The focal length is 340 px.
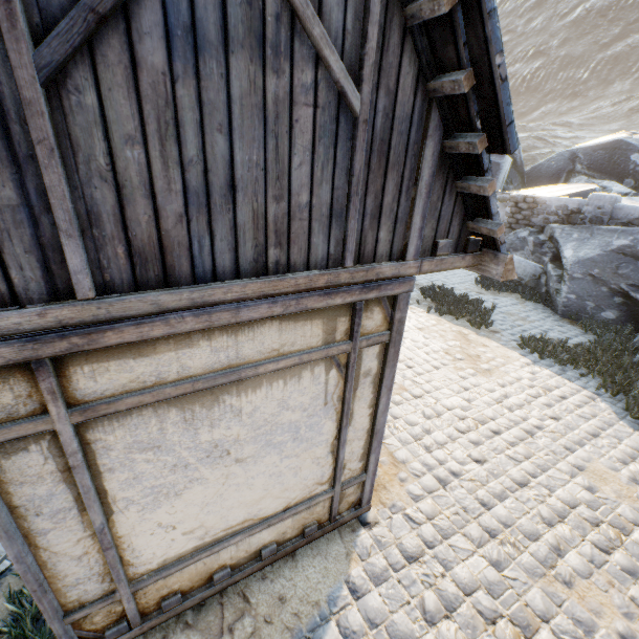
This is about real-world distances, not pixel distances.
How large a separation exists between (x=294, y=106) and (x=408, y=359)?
6.08m

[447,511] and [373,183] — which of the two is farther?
[447,511]

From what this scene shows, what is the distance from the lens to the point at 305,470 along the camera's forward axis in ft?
10.6

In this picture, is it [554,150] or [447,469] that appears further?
[554,150]

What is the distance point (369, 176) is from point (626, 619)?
4.80m

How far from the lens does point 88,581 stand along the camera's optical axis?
2.49m

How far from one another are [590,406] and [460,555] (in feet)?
14.1

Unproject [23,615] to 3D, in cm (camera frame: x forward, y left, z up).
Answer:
(293, 256, -256)

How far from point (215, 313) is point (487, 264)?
2.46 meters

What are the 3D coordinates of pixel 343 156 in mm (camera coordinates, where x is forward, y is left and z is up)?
(2097, -148, 1024)

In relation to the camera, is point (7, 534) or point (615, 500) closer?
point (7, 534)

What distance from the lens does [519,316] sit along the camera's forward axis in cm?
954

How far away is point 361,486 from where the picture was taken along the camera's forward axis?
387 centimetres

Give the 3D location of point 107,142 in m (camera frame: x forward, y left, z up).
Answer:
(1.52, 0.96, 0.80)

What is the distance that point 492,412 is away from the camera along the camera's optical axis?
5.84 m

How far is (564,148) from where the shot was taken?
117ft

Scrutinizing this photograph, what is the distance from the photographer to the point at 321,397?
2.90 m

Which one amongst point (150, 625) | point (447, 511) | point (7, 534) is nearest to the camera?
point (7, 534)

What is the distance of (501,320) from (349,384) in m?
7.95

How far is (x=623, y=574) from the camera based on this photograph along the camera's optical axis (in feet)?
11.9

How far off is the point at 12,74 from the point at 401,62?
194 centimetres

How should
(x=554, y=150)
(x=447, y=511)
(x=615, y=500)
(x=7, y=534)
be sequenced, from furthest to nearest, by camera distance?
(x=554, y=150), (x=615, y=500), (x=447, y=511), (x=7, y=534)

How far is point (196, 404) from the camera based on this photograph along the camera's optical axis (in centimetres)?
231
